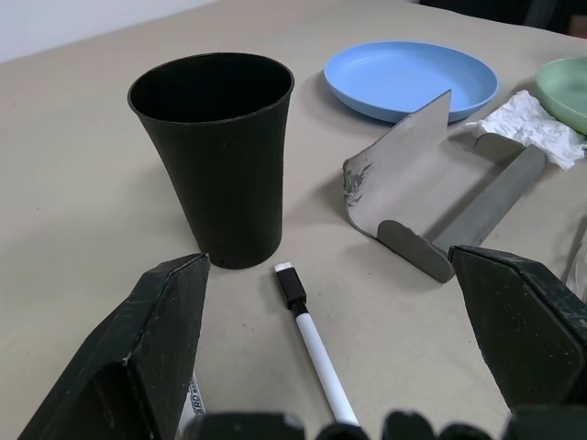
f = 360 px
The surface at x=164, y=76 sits 193 millimeters from the camera.
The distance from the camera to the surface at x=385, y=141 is 259 millimeters.
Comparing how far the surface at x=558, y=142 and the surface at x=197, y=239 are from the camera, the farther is the surface at x=558, y=142.
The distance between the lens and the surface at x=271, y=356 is 197 millimeters.
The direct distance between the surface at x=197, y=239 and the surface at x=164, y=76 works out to 96 millimeters.
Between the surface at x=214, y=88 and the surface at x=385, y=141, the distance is 124 millimeters.
